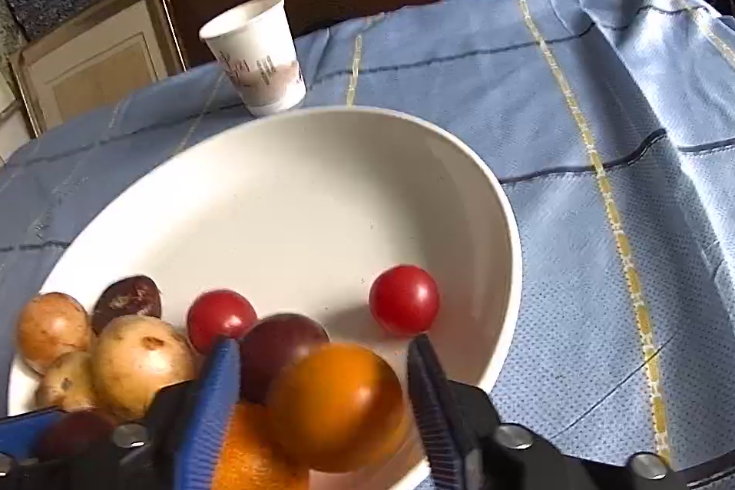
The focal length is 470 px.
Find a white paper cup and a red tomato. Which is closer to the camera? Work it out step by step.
White paper cup: pixel (250, 41), depth ~ 33.9 cm
Red tomato: pixel (404, 298), depth ~ 17.2 cm
Comparison: 17.2 < 33.9
Closer to the camera: red tomato
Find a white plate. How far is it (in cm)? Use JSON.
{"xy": [293, 211], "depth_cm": 26.9}
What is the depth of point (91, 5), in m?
1.202
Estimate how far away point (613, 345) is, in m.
0.155
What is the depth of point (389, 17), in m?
0.430
